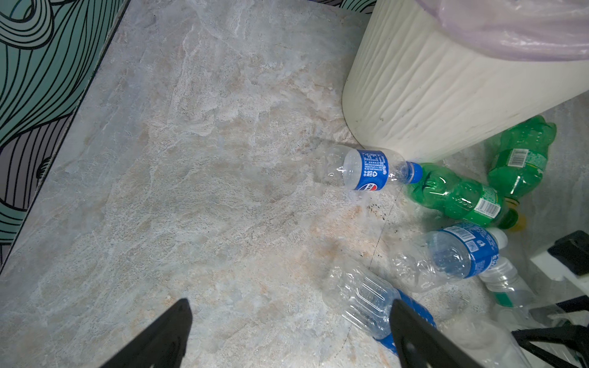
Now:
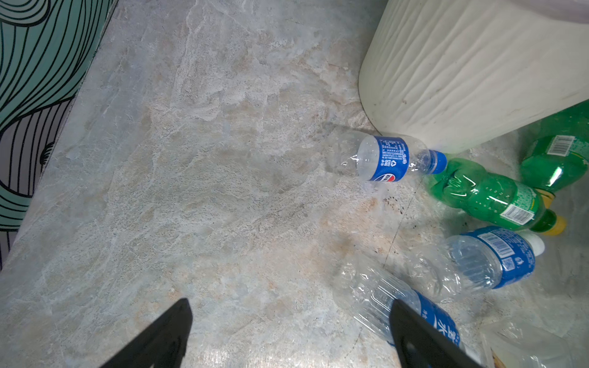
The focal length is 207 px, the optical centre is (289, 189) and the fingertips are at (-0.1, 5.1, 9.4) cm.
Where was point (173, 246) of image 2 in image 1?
[170, 255]
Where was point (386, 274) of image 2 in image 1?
[371, 274]
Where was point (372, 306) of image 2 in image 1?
[358, 303]
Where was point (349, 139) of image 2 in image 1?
[335, 152]
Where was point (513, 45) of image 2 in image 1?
[463, 75]
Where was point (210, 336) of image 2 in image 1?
[206, 341]
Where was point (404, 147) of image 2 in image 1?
[384, 160]
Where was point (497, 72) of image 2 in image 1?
[453, 96]
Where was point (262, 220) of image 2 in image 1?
[255, 228]
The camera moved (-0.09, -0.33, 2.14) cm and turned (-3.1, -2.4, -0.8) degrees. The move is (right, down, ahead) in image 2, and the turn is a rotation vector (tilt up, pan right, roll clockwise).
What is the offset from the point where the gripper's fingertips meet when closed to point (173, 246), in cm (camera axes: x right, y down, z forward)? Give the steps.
In image 1: (170, 255)
Lens distortion: small
With the camera's turn undone = (170, 255) rotated by (3.1, 2.4, 0.8) degrees = (182, 240)
Disparity in x = 182 - 173 = 9 px, too small to triangulate
Depth ≈ 25.9 cm
Right of the camera ≈ -14.6 cm
Down from the camera ≈ 6.7 cm
Offset = (right, down, depth) - fingertips = (-14.6, 6.7, 25.9) - (-0.1, 5.1, 9.4) = (-14.5, 1.6, 16.5) cm
If I closed now, would that point be between the fingertips? no
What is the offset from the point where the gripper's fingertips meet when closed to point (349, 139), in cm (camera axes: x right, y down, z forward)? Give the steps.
In image 1: (335, 152)
Lens distortion: small
With the camera's turn undone = (335, 152) rotated by (3.1, 2.4, 0.8) degrees = (345, 141)
Disparity in x = 345 - 349 = -4 px, too small to triangulate
Depth ≈ 29.6 cm
Right of the camera ≈ 8.5 cm
Down from the camera ≈ -6.7 cm
Offset = (right, down, depth) - fingertips = (8.5, -6.7, 29.6) - (-0.1, 5.1, 9.4) = (8.6, -11.8, 20.2) cm
If I closed now, would that point be between the fingertips? no
